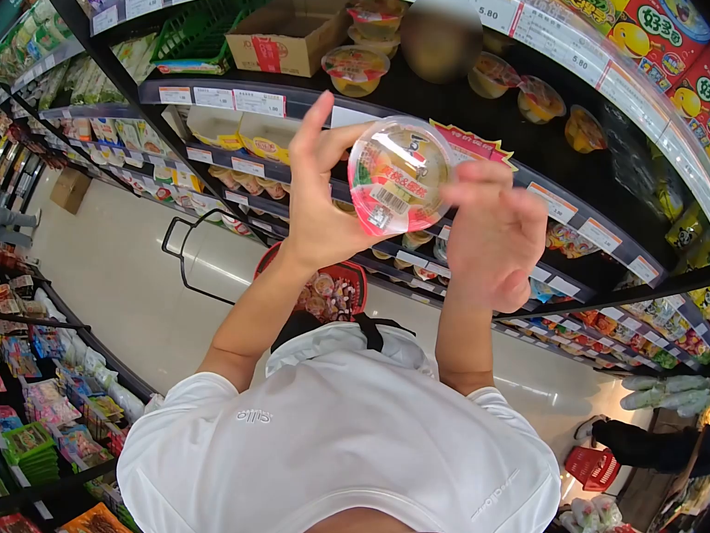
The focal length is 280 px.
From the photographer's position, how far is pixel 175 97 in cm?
37.4

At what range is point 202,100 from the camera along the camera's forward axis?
377 millimetres

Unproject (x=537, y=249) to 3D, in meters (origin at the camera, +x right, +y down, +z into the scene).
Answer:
(0.134, -0.012, 0.176)

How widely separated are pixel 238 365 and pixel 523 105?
1.850 ft

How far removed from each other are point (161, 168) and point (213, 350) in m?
0.980

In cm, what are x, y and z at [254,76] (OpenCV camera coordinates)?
(-16.4, -31.8, 37.4)

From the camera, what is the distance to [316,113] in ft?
0.520

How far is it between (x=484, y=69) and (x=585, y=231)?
294 millimetres

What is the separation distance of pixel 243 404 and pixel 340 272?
3.598ft

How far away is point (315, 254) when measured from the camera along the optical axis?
0.242 m

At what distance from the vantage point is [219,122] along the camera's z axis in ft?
1.980

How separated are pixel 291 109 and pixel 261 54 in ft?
0.362

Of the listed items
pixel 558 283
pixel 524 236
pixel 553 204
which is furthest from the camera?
pixel 558 283

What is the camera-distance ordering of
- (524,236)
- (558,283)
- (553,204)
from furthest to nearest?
(558,283), (553,204), (524,236)

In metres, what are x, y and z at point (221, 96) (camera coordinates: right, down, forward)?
(-0.214, -0.278, 0.364)

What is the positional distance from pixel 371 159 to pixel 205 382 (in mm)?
295

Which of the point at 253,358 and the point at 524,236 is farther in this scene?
the point at 253,358

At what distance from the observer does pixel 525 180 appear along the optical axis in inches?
13.06

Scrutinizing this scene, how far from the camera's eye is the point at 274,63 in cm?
34.1

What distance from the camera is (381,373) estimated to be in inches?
13.70

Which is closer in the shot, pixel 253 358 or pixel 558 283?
pixel 253 358

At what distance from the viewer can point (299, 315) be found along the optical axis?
966 millimetres

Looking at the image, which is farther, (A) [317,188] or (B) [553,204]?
(B) [553,204]
